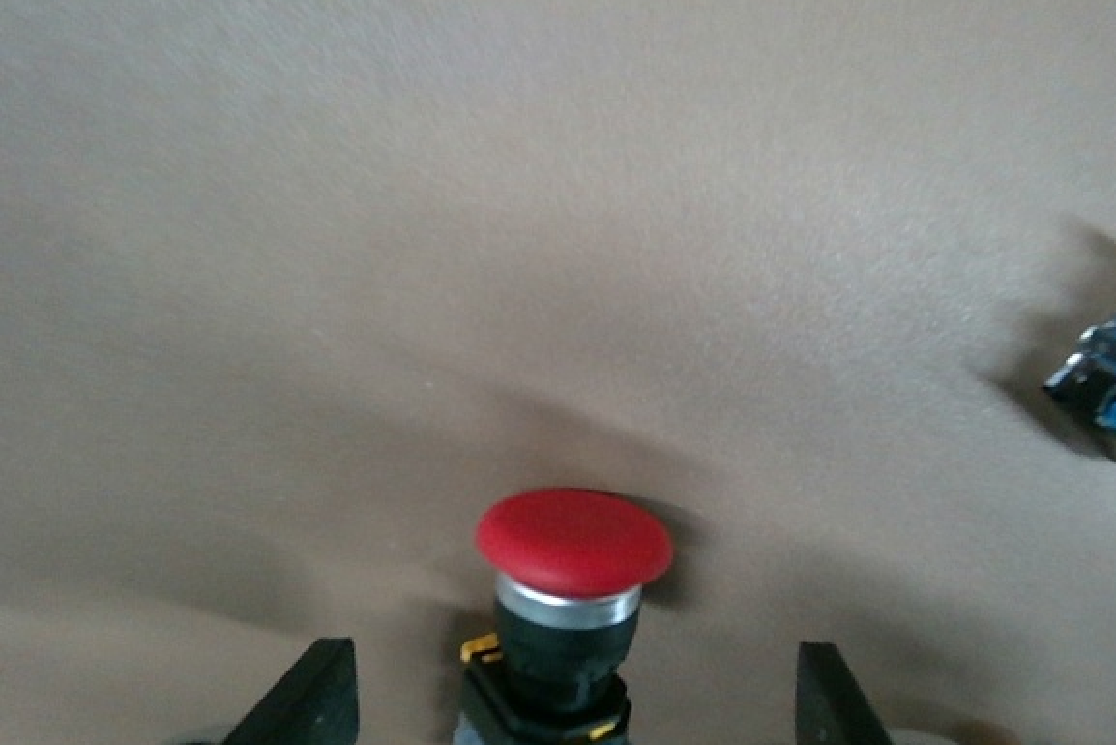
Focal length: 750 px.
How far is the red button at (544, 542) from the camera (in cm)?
15.1
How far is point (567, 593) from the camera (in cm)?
13.6
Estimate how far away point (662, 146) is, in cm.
14.5
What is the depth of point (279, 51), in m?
0.132
